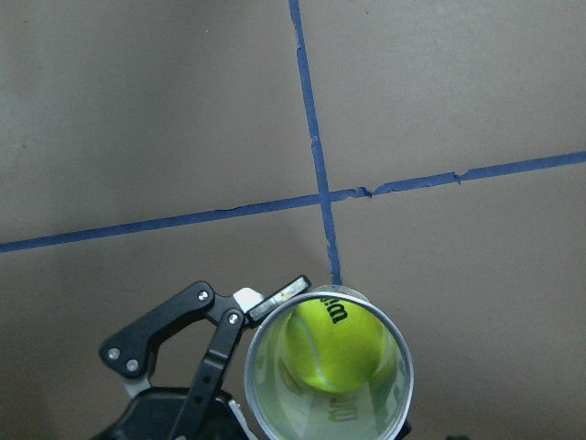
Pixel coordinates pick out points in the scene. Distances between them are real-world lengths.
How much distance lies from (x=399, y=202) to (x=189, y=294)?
256mm

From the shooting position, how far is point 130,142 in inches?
17.77

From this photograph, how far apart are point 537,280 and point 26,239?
1.674 feet

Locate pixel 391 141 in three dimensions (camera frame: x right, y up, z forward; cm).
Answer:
(9.5, 7.5, 41.4)

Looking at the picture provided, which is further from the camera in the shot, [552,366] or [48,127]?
[48,127]

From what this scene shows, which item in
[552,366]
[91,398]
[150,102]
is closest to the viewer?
[552,366]

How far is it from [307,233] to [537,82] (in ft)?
0.86

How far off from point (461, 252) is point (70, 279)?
391mm

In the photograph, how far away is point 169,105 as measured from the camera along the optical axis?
0.45m

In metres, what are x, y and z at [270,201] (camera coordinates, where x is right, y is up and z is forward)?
(-0.023, 0.017, 0.421)

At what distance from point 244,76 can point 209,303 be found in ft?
1.01

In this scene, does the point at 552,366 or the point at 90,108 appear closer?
the point at 552,366

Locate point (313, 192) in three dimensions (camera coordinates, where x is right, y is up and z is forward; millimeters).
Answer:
(19, 25, 417)

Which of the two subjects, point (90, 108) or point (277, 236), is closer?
point (277, 236)

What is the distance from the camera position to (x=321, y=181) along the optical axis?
16.43 inches

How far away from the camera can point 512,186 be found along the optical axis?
39.2 centimetres

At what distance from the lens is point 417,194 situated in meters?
0.40

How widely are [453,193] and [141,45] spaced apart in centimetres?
36.6

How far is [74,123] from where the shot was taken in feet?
1.52

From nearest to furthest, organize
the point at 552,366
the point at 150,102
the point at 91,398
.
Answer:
the point at 552,366 < the point at 91,398 < the point at 150,102

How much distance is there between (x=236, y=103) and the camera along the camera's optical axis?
0.44 m

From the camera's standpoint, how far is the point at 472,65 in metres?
0.41

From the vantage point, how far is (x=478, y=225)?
1.283 feet
